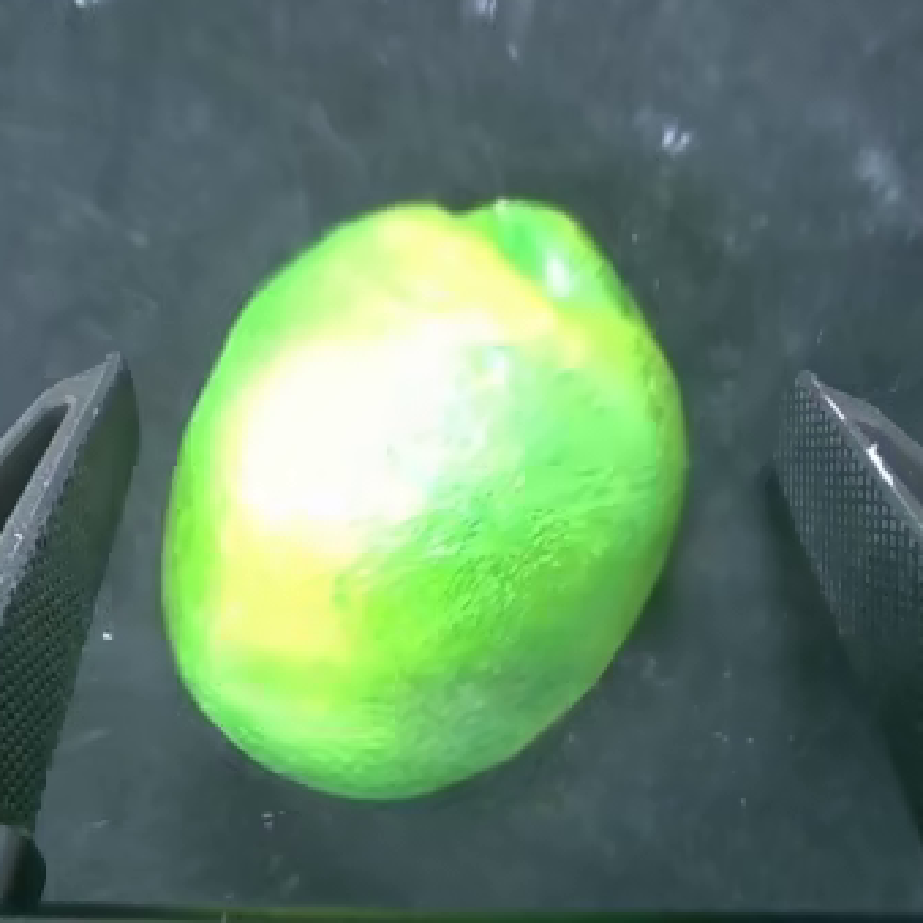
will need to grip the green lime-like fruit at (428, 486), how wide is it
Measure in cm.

about 5.4cm

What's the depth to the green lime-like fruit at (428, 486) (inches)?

about 3.4in

